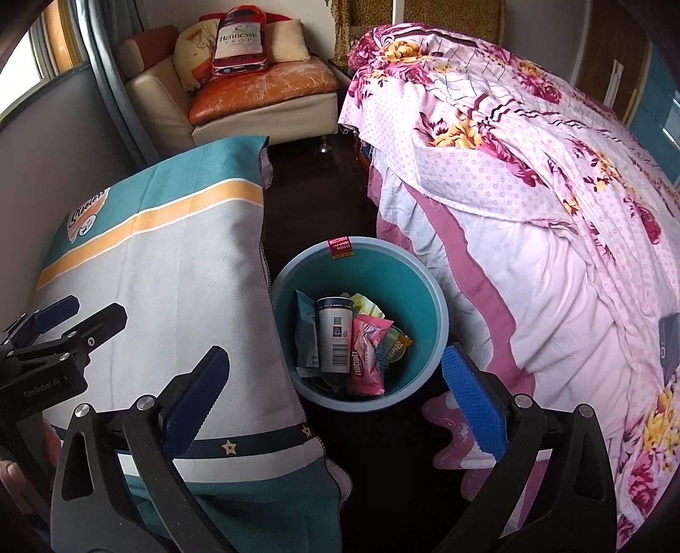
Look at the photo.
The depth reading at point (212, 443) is 7.7 in.
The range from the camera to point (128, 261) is 12.2 in.
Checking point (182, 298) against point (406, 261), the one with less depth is point (182, 298).
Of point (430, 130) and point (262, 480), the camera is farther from point (430, 130).
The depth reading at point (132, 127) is 26.1 in.
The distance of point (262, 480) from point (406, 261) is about 12.7 in.
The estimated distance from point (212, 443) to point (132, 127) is 43.3 in.
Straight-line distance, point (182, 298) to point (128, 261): 5.8 in.
